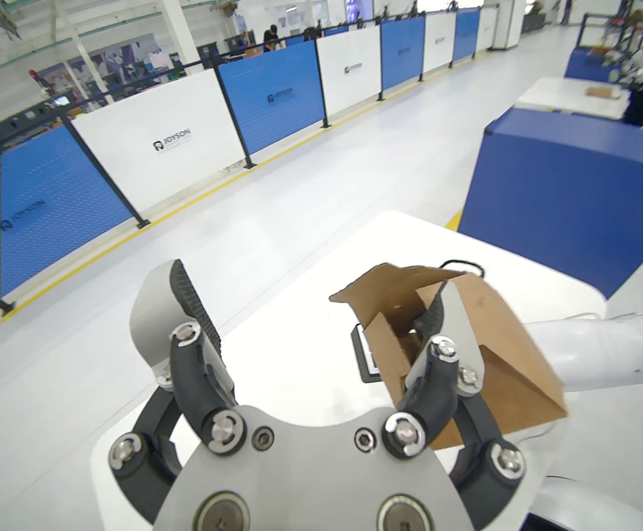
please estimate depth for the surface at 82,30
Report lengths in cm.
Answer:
That's 291.0 cm.
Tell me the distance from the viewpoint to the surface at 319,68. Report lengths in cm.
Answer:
The depth is 308.8 cm.
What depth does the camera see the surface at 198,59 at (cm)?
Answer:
Roughly 238.2 cm from the viewpoint.
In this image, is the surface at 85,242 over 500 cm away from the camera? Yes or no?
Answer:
no
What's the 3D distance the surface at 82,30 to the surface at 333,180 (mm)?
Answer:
roughly 4334 mm
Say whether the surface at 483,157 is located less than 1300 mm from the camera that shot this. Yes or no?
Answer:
yes
